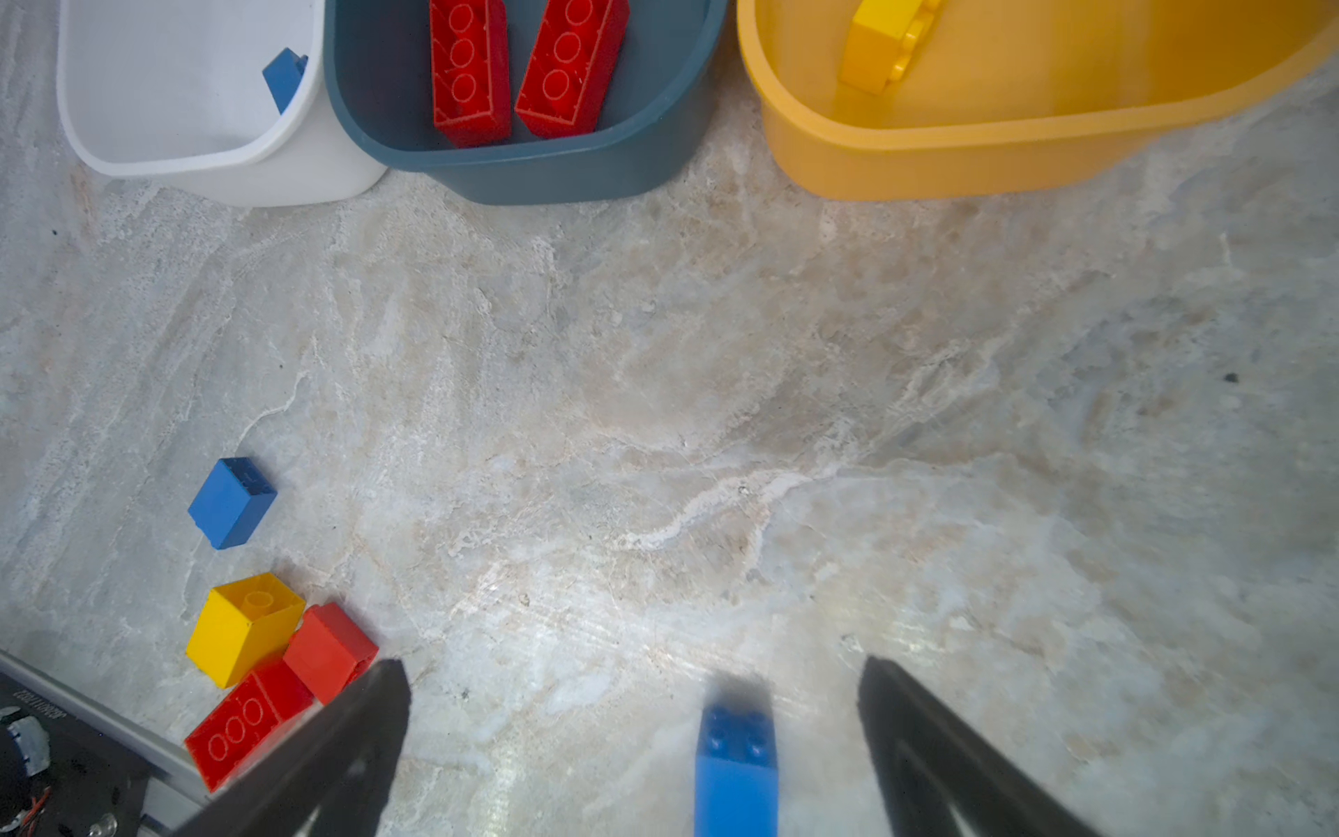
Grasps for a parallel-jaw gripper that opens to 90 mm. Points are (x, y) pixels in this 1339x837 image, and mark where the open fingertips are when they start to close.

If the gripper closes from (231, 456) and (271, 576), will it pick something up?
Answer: No

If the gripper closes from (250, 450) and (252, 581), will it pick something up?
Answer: No

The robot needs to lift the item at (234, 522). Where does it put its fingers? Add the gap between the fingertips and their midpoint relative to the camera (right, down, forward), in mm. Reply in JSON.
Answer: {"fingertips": [[219, 555], [268, 456]], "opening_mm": 67, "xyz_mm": [-232, 48, 278]}

